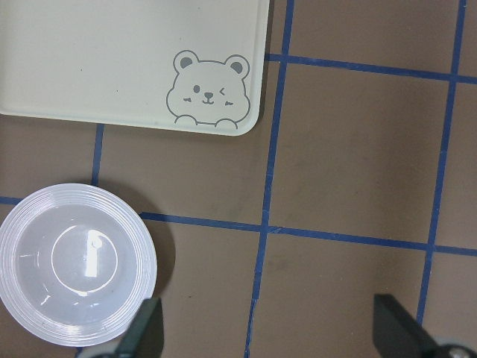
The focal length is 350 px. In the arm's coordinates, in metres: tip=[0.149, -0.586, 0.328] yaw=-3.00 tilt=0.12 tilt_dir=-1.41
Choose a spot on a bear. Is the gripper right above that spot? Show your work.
Bear: pixel (207, 93)
Where the gripper would land: (250, 222)
Offset right in the image ≈ -0.056 m
Offset up in the image ≈ 0.182 m
Image right, in the arm's axes = (cos(yaw), sin(yaw)) = (cos(-3.00), sin(-3.00)) = (-0.990, -0.141)
Image up, in the arm's axes = (-sin(yaw), cos(yaw)) = (0.141, -0.990)
Move = offset right × image right + offset up × image up = -0.056 × (-0.990, -0.141) + 0.182 × (0.141, -0.990) = (0.081, -0.172) m
Goal = tip + move = (0.149, -0.586) + (0.081, -0.172) = (0.230, -0.758) m
Length of the move = √(0.081² + (-0.172)²) = 0.190 m
Lined up (within 0.02 m)? 0.190 ≥ 0.02, so no
